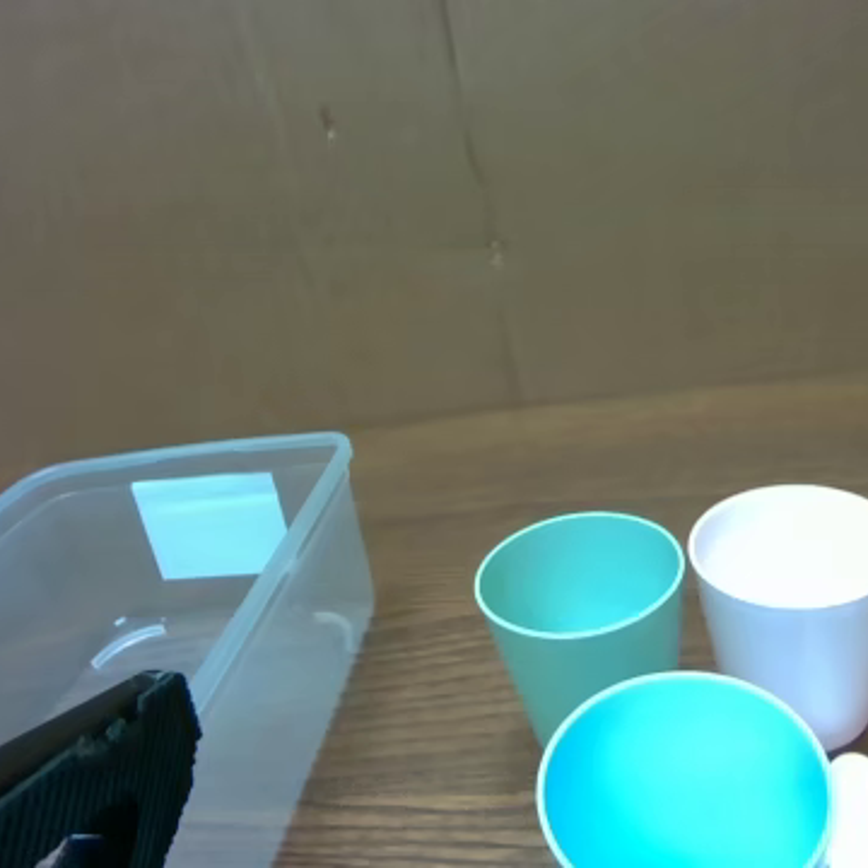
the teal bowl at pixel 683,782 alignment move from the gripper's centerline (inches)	right 1.6, down 5.1
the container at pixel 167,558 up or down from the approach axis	down
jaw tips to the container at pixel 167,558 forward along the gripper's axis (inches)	11.3
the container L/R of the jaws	left
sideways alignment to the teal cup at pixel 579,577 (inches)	right 0.4
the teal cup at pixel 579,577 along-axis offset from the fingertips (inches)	8.0
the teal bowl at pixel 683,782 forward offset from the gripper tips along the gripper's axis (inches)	4.1
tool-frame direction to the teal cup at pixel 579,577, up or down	down
